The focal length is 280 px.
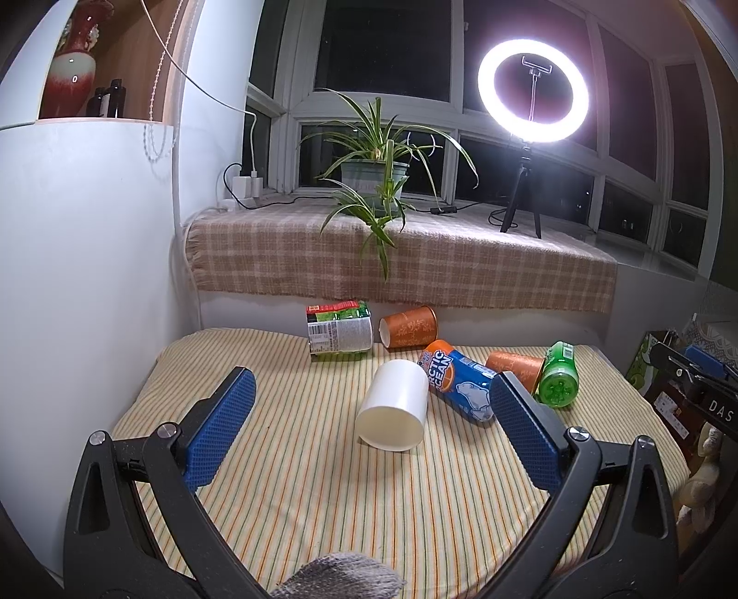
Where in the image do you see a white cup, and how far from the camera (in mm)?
(393,411), 258 mm

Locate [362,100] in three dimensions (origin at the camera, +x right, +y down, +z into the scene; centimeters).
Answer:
(-2.9, -77.7, 95.9)

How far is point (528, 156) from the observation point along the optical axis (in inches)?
19.38

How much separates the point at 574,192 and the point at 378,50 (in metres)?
1.171

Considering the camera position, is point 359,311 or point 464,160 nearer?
point 359,311

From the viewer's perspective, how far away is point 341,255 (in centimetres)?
46.4

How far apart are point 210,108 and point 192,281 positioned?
0.377m

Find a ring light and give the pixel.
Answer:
(533, 90)

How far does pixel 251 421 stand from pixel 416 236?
0.366 metres

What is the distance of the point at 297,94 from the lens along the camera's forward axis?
93.0 centimetres

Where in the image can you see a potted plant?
[376, 173]

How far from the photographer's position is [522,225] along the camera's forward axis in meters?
0.699

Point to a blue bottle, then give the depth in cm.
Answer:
[461, 380], 32.7 cm

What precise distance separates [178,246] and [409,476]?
0.527 meters

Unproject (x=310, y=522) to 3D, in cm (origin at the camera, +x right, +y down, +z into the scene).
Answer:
(-5.4, 21.0, 19.2)

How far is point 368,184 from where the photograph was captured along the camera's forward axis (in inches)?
20.74

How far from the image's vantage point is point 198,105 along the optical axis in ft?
1.318

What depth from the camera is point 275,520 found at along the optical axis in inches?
7.37

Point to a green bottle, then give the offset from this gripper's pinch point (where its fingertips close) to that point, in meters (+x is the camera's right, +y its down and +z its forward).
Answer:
(559, 376), offset (0.267, 0.083, 0.192)

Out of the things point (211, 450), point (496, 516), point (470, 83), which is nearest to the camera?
point (211, 450)

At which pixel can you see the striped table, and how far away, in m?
(323, 507), 0.209 m

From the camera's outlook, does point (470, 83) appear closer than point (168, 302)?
No

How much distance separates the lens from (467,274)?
0.475 metres
